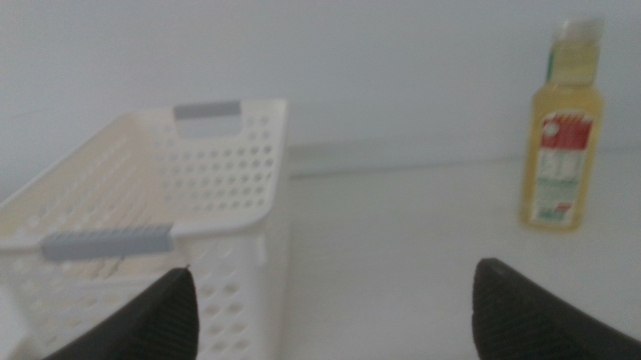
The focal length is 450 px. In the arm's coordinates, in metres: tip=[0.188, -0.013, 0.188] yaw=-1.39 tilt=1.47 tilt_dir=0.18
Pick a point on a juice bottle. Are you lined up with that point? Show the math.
Juice bottle: pixel (563, 127)
Where the gripper would land, going straight down: below the picture
Gap right in the picture: about 0.222 m
Gap up in the picture: about 0.310 m
Picture right, in the arm's axes = (cos(yaw), sin(yaw)) = (cos(-1.39), sin(-1.39)) = (0.180, -0.984)
Picture up, in the arm's axes = (-sin(yaw), cos(yaw)) = (0.984, 0.180)
Move = gap right * picture right + gap up * picture up = 0.222 * (0.180, -0.984) + 0.310 * (0.984, 0.180) = (0.345, -0.163) m
Goal = tip + move = (0.188, -0.013) + (0.345, -0.163) = (0.533, -0.176) m
Length of the move = sqrt(0.345^2 + (-0.163)^2) = 0.382 m
Lined up (within 0.02 m)? 0.382 >= 0.02, so no
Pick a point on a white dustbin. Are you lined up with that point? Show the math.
White dustbin: pixel (150, 216)
Where the gripper would land, going straight down: below the picture
Gap right in the picture: about -0.203 m
Gap up in the picture: about 0.351 m
Picture right, in the arm's axes = (cos(yaw), sin(yaw)) = (cos(-1.39), sin(-1.39)) = (0.180, -0.984)
Picture up, in the arm's axes = (-sin(yaw), cos(yaw)) = (0.984, 0.180)
Move = gap right * picture right + gap up * picture up = -0.203 * (0.180, -0.984) + 0.351 * (0.984, 0.180) = (0.309, 0.263) m
Goal = tip + move = (0.188, -0.013) + (0.309, 0.263) = (0.497, 0.250) m
Length of the move = sqrt(0.309^2 + 0.263^2) = 0.406 m
Lined up (within 0.02 m)? 0.406 >= 0.02, so no
